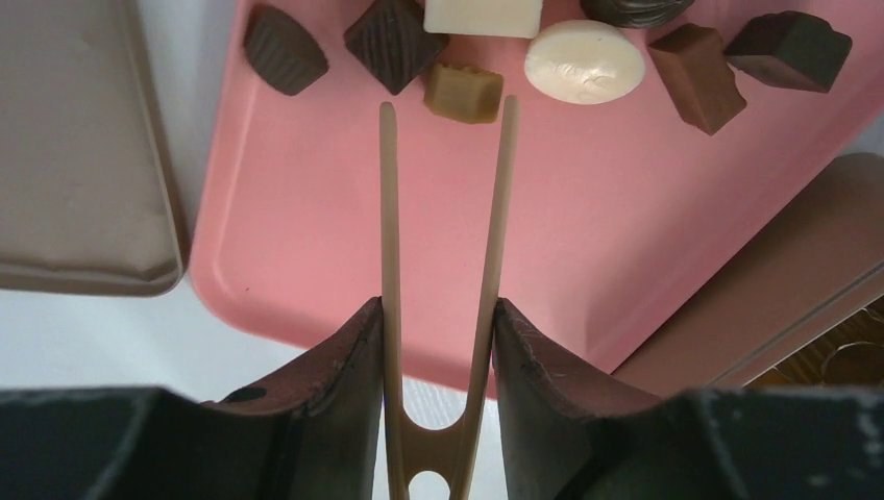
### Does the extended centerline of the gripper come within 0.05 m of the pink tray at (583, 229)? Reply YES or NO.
NO

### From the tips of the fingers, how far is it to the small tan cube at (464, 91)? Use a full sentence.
The separation between the fingertips and the small tan cube at (464, 91) measures 0.072 m.

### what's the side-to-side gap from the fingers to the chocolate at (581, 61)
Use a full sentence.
Lining my fingers up with the chocolate at (581, 61) takes a sideways move of 0.047 m right.

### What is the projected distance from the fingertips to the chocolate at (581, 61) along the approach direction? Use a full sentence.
Along the gripper's pointing direction, the chocolate at (581, 61) lies ahead of the fingertips by 0.060 m.

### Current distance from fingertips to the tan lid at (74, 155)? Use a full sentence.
Distance from the claw tips to the tan lid at (74, 155) is estimated at 0.160 m.

